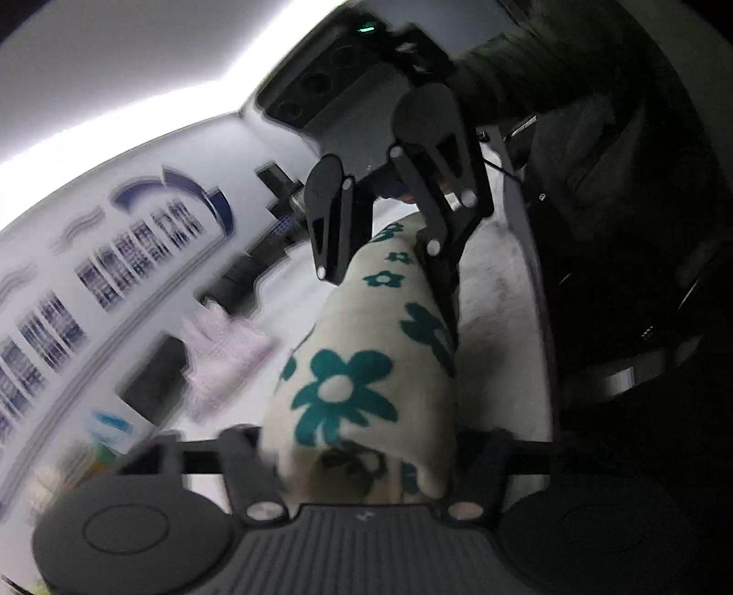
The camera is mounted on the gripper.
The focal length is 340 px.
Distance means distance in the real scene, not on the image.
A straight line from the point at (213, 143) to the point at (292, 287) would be 3907 mm long.
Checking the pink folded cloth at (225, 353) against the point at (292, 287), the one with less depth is the pink folded cloth at (225, 353).
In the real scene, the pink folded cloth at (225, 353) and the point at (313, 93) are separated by 450 mm, point to point.
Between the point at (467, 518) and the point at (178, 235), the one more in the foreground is the point at (467, 518).
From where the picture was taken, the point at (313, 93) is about 168 mm away.
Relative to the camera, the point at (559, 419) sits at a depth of 137 mm.
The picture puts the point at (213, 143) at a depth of 3436 mm.
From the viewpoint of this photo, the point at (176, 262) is 2754 mm away.
